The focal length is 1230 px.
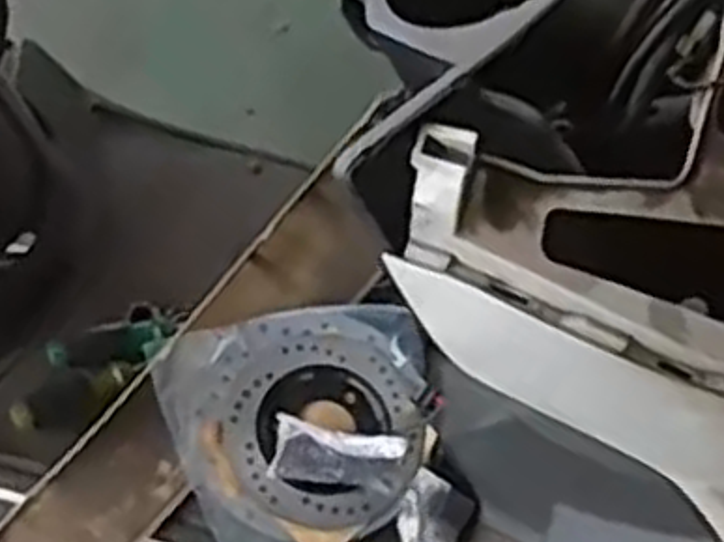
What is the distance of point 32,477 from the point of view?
1.060 m

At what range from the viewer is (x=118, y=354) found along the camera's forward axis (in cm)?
108.1

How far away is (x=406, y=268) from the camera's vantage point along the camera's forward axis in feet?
2.105

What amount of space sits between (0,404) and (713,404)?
0.648 m

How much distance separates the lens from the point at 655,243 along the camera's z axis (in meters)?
0.672

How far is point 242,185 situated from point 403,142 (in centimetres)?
64.6

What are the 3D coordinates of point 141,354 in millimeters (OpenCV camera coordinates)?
(-190, 74, 1080)

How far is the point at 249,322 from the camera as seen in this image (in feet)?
3.671

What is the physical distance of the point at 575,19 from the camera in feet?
2.590

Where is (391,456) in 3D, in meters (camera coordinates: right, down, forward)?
(0.027, 0.163, 1.068)

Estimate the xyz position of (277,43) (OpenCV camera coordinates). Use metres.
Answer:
(-0.122, -0.334, 1.888)

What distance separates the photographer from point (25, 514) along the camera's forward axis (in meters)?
1.039

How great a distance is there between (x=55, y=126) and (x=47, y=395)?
0.286 m

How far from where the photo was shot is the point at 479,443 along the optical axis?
106.9cm

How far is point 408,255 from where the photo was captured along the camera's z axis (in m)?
0.635
